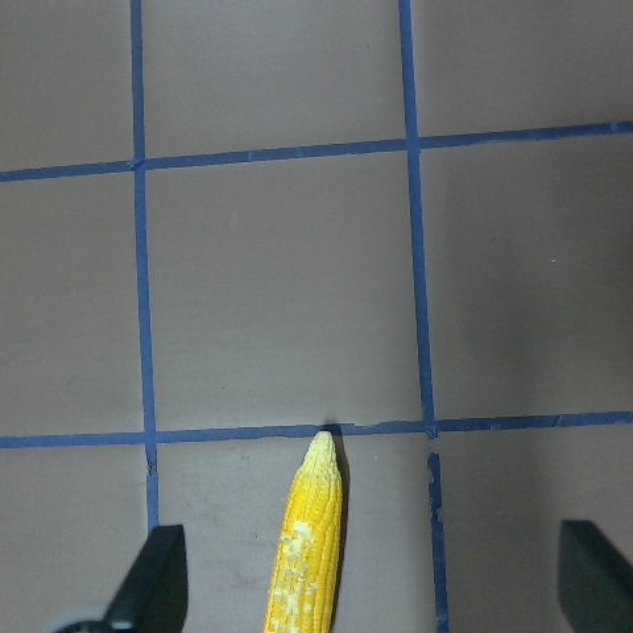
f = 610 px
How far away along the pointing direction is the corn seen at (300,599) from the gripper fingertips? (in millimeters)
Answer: 289
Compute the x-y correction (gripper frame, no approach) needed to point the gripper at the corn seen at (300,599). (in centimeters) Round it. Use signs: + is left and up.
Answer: (3, -19)
